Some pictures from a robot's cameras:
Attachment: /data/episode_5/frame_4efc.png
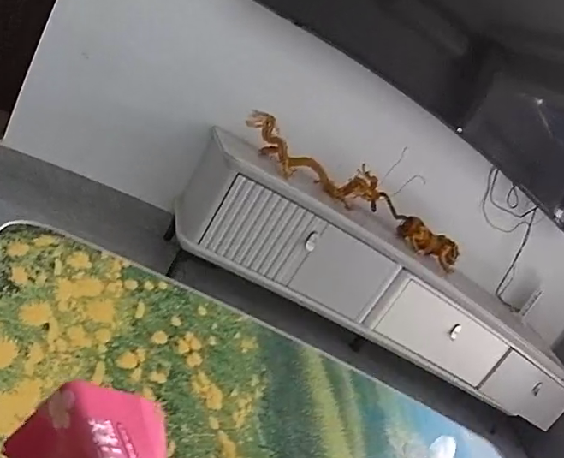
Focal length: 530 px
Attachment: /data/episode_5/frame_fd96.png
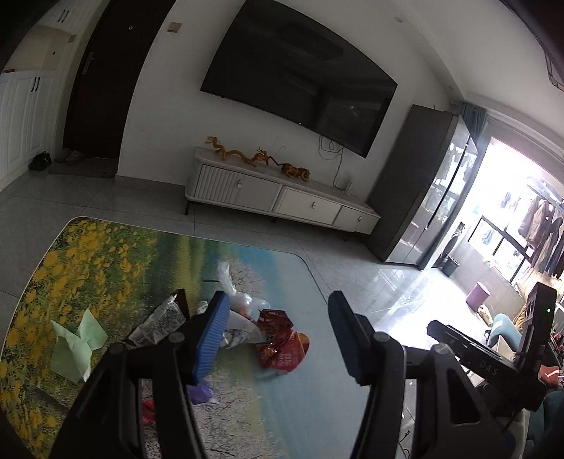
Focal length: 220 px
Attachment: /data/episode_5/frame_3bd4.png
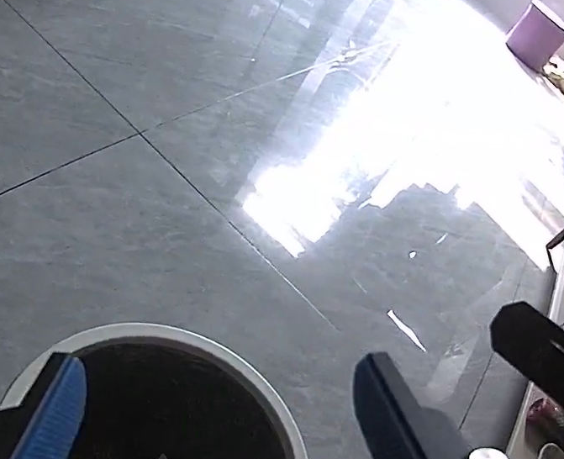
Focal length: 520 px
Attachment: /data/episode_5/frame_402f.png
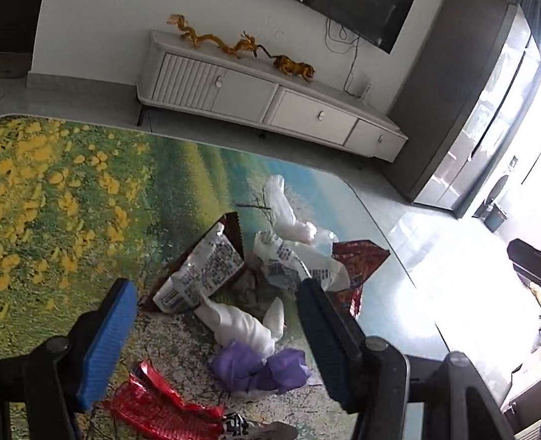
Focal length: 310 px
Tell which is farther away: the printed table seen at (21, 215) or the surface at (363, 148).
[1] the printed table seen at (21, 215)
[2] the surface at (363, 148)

[2] the surface at (363, 148)

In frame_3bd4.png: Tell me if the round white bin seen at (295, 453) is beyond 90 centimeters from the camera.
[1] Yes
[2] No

[2] No

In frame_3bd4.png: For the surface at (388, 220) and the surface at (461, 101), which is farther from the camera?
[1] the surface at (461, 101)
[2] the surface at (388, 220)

[1] the surface at (461, 101)

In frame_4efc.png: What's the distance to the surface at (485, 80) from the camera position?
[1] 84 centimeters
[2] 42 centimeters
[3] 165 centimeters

[3] 165 centimeters

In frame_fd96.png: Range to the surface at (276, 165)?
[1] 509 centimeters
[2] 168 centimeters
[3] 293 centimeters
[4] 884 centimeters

[2] 168 centimeters

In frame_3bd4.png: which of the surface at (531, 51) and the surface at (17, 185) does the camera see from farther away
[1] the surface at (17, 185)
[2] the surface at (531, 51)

[2] the surface at (531, 51)

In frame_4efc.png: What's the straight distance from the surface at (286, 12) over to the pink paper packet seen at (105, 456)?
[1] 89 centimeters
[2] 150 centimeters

[2] 150 centimeters

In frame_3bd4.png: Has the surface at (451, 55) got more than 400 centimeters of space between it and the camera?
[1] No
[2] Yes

[1] No

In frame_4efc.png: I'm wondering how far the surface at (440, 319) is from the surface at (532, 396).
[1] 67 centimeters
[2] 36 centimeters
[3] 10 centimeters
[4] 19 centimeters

[1] 67 centimeters

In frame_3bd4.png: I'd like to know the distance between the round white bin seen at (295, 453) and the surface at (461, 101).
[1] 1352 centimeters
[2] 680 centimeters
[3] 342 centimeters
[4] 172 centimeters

[4] 172 centimeters

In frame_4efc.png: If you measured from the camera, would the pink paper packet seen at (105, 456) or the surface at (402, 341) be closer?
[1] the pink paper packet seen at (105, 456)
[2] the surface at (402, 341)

[1] the pink paper packet seen at (105, 456)

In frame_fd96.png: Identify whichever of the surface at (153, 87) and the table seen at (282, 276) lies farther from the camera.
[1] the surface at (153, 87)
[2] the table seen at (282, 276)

[1] the surface at (153, 87)

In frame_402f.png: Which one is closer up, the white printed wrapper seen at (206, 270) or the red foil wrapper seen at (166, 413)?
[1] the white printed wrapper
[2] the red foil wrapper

[2] the red foil wrapper

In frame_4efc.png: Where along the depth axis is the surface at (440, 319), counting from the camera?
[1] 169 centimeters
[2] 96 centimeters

[1] 169 centimeters

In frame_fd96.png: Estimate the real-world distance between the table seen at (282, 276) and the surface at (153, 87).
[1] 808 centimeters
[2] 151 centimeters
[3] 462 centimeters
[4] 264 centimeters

[2] 151 centimeters

